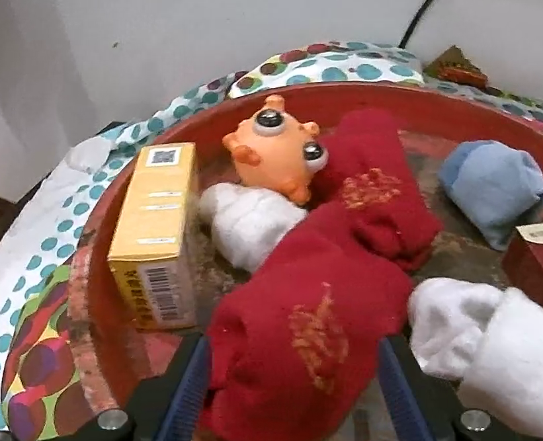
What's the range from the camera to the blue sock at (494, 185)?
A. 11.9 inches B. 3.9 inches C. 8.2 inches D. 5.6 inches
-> C
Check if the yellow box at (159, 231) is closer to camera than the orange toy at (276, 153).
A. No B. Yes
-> B
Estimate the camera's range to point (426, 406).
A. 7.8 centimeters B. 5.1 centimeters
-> A
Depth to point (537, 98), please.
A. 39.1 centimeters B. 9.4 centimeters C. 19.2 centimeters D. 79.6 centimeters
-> A
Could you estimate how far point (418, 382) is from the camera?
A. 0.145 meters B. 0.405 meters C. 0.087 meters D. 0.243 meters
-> C
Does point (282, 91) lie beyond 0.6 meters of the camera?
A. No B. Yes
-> A
